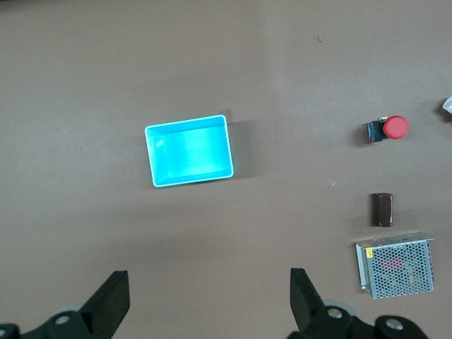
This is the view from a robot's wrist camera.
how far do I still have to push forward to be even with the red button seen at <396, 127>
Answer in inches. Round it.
11 in
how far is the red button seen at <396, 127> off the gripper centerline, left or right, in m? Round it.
0.28 m to the right
